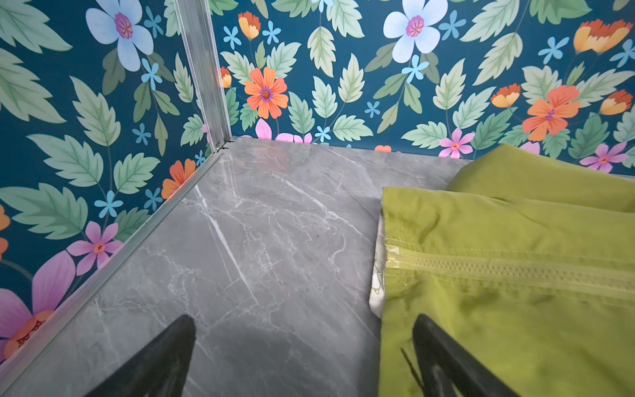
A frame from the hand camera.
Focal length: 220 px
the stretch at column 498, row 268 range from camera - 17.6 cm
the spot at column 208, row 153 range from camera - 47.7 cm
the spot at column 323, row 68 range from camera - 38.5 cm
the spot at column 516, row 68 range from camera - 34.1 cm
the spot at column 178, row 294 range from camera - 20.4 cm
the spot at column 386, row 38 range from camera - 34.8 cm
